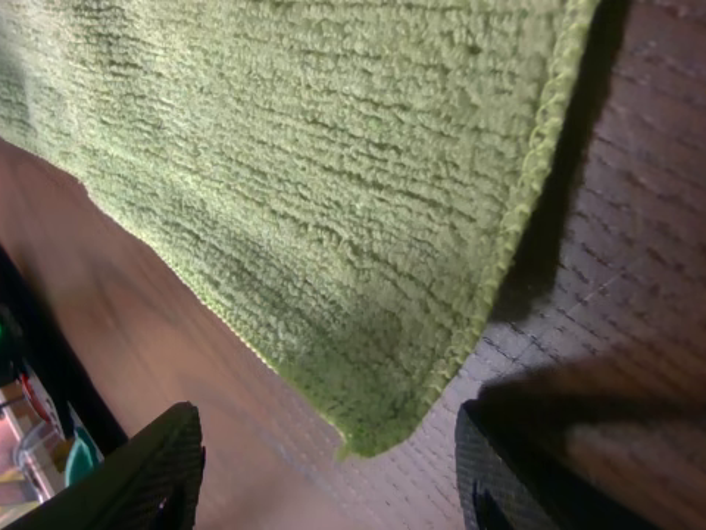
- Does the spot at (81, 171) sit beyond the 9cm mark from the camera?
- Yes
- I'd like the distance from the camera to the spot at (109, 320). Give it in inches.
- I'd say 10.3in.
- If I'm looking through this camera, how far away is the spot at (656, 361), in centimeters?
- Looks like 7.0cm.
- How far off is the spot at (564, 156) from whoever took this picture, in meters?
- I'd say 0.067m.
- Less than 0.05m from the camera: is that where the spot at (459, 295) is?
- No
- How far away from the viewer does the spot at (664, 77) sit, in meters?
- Looks like 0.057m.
